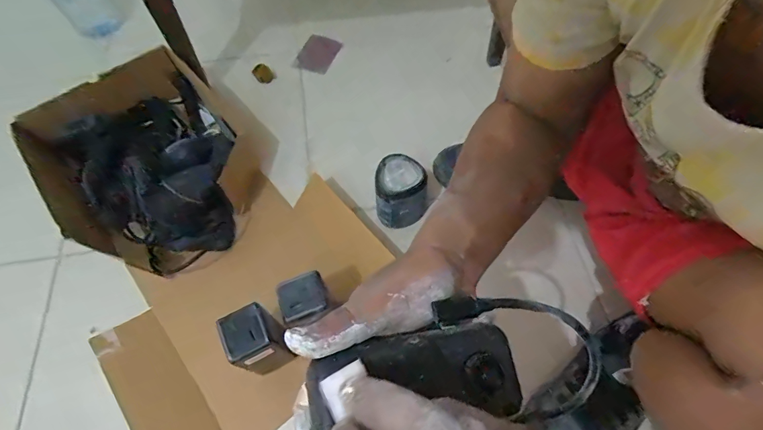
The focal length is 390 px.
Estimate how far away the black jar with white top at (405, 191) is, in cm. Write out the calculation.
Edges: (401, 153), (401, 228)
Real size ≈ 11.4 cm
Size in the image = 228 - 153 = 75 px
Distance = focal length * real size / size in the image = 390 * 11.4 / 75 = 59.3 cm
